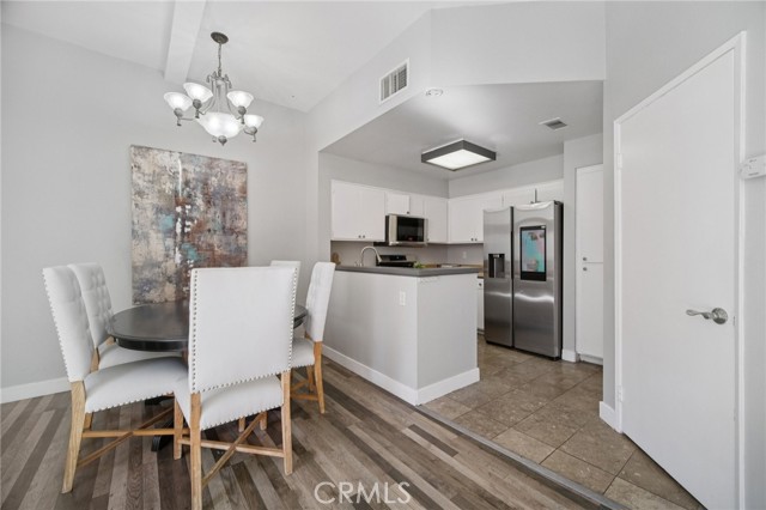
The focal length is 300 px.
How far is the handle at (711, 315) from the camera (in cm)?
135.6
